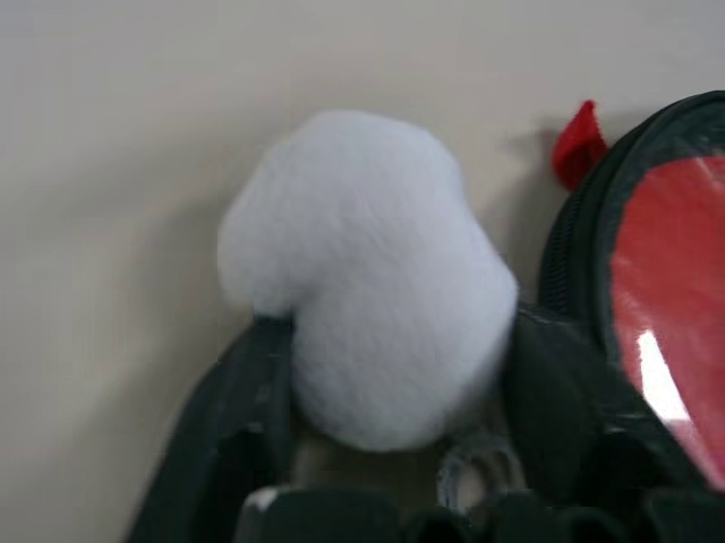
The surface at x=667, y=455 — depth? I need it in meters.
0.060 m
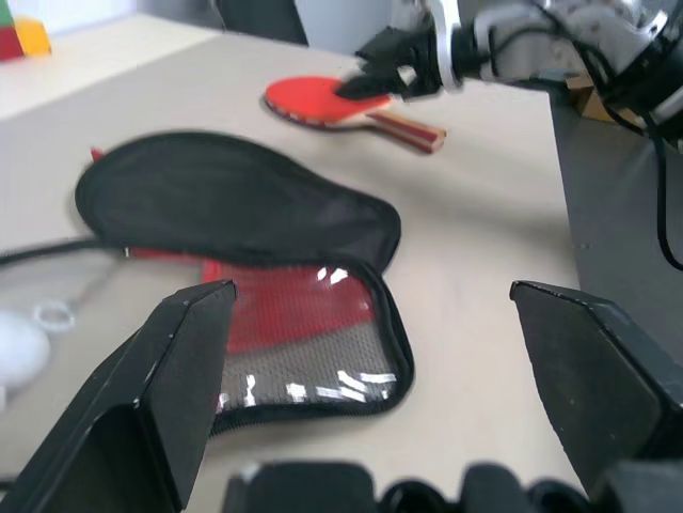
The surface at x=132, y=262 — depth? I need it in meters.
0.305 m
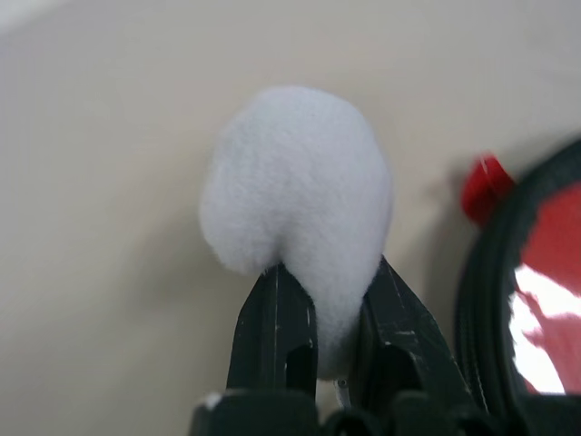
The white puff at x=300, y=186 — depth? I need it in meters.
0.068 m
